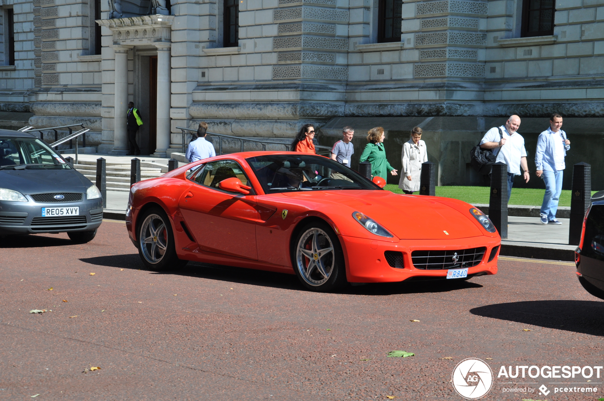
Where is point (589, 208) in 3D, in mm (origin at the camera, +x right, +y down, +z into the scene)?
(2088, 55, 5883)

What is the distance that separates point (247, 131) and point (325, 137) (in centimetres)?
271

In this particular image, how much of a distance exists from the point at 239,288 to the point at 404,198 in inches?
72.1

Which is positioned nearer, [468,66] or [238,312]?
[238,312]

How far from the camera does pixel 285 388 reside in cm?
448

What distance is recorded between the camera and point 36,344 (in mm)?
5488

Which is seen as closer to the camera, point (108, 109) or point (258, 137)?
point (258, 137)

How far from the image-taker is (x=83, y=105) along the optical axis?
29.9 m

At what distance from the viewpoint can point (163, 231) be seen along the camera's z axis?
351 inches

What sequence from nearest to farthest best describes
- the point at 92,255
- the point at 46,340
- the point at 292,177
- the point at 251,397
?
the point at 251,397
the point at 46,340
the point at 292,177
the point at 92,255

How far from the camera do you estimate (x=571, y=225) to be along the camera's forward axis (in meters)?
10.3

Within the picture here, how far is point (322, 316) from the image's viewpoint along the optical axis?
20.6 feet

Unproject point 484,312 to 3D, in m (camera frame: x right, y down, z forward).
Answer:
(1.46, 0.90, 6.50)

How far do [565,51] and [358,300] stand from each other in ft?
46.3

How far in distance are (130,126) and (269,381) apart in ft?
78.8

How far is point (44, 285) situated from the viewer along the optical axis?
7824 millimetres

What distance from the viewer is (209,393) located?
4387 mm

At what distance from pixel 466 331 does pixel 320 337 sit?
105 cm

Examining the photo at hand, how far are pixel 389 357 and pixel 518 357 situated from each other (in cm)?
80

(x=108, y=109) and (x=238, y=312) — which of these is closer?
(x=238, y=312)

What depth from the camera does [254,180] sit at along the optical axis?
26.7 feet

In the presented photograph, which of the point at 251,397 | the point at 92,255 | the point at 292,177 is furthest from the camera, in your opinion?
the point at 92,255

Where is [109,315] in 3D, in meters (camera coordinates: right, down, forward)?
(-1.52, 0.91, 6.42)
